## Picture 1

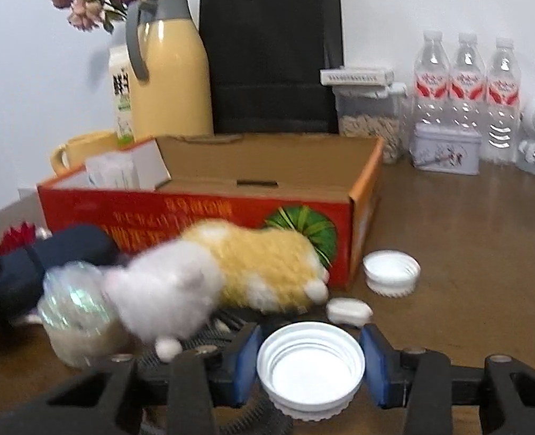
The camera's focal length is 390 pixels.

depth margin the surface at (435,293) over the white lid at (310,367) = 14.7 cm
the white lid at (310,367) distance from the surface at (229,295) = 11.3 cm
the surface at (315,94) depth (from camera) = 61.5 cm
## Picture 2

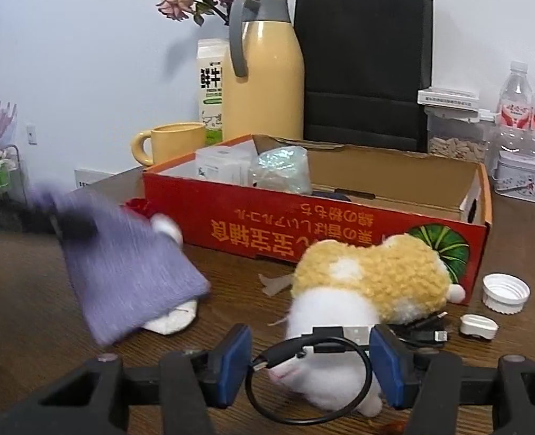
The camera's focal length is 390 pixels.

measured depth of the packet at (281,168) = 38.2 cm
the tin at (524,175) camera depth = 51.6 cm
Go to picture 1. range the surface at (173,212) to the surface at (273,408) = 18.3 cm
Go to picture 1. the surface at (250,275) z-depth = 22.7 cm
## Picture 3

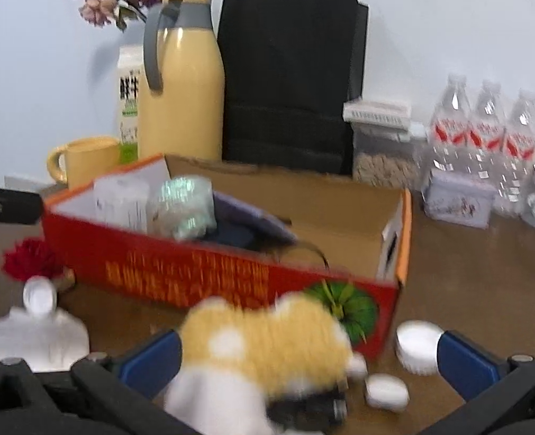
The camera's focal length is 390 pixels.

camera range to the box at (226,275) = 27.7 cm
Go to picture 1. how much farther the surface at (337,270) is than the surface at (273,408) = 10.7 cm
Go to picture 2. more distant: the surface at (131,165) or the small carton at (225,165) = the surface at (131,165)
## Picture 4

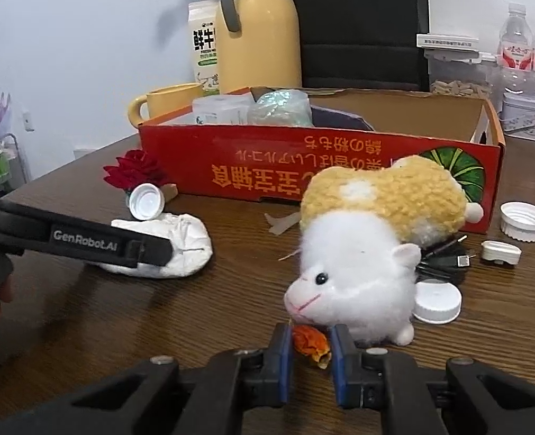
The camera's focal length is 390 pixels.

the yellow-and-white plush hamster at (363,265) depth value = 17.2 cm
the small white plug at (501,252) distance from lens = 21.7 cm
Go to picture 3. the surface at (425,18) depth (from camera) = 58.6 cm
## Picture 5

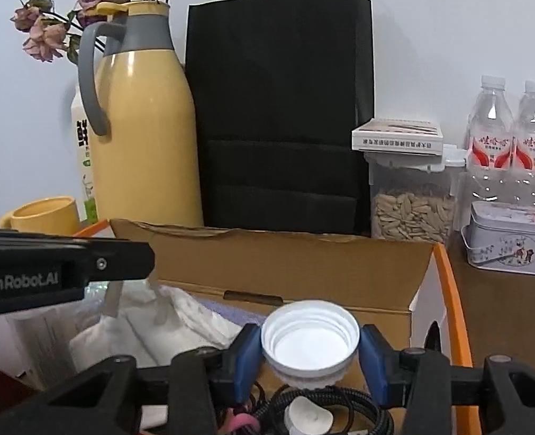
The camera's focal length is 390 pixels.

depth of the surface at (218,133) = 53.1 cm
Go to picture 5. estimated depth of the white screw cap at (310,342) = 12.0 cm
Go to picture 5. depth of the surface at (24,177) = 94.8 cm
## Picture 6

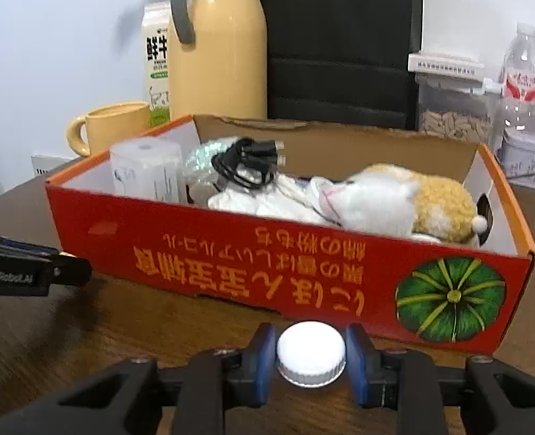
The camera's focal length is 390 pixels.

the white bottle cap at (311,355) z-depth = 11.7 cm
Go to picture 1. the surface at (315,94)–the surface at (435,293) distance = 43.4 cm
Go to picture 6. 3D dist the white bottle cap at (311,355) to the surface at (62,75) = 115.4 cm
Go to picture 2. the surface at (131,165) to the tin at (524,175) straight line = 108.1 cm
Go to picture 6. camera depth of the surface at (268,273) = 22.0 cm
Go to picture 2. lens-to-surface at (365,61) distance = 62.8 cm
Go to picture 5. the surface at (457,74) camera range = 47.0 cm
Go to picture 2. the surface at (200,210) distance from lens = 36.8 cm
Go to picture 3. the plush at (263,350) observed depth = 20.0 cm
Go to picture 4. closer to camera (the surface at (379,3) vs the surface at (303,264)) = the surface at (303,264)
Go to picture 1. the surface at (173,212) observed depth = 30.8 cm
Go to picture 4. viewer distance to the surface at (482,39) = 58.7 cm
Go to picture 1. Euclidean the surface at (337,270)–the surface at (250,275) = 8.0 cm
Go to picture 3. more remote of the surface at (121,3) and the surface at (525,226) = the surface at (121,3)
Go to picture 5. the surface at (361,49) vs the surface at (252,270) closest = the surface at (252,270)
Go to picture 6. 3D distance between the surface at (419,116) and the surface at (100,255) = 43.3 cm
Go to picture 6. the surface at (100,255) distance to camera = 27.2 cm
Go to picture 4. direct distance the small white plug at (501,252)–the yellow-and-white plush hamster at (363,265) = 11.4 cm
